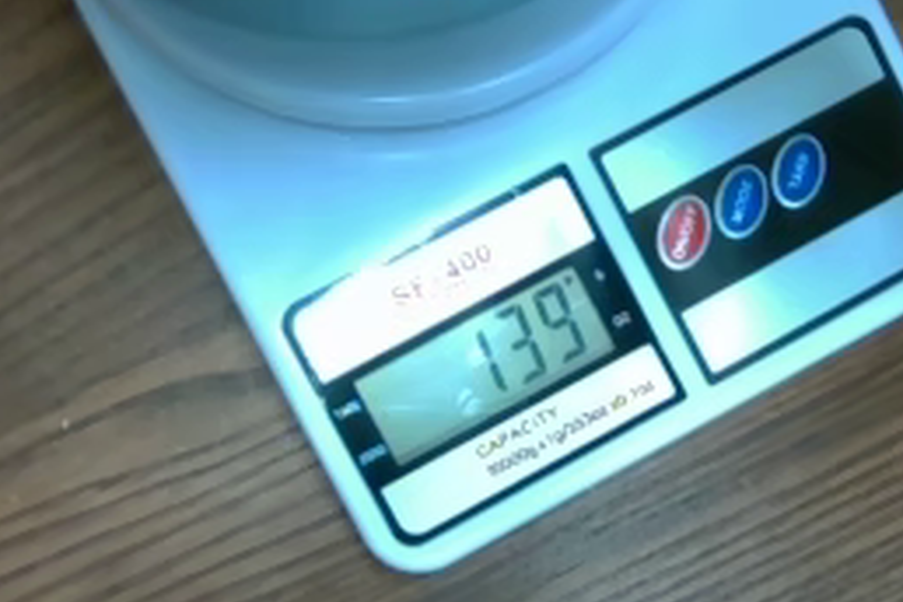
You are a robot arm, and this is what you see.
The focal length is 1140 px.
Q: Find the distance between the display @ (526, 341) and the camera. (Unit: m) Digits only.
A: 0.237
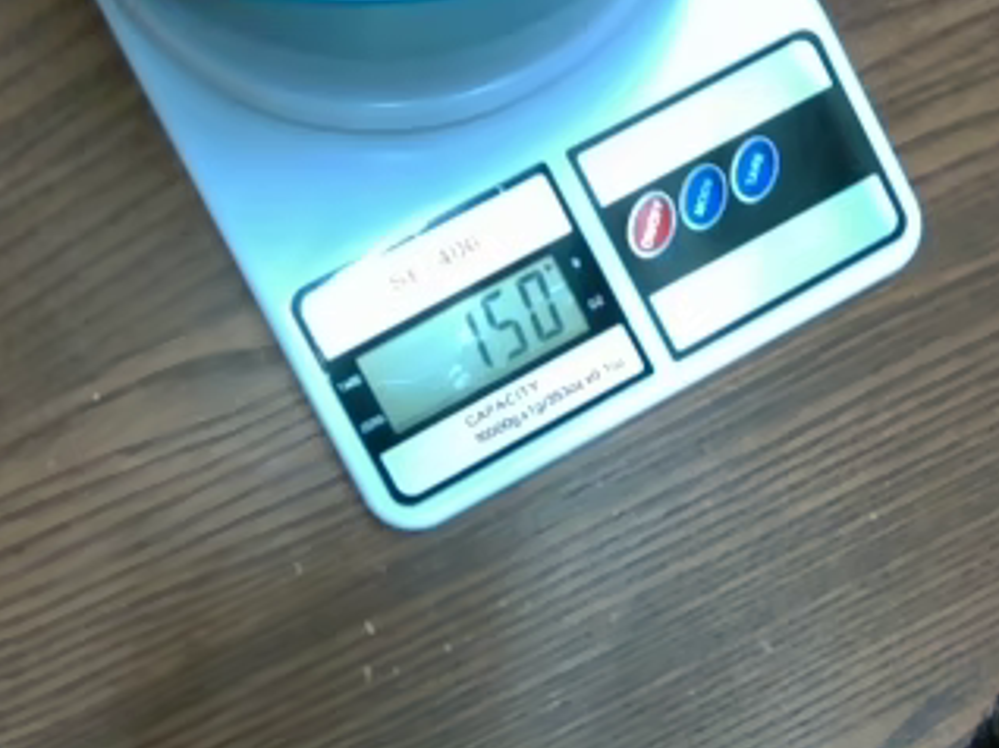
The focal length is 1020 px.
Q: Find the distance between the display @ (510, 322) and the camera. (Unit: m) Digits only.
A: 0.237
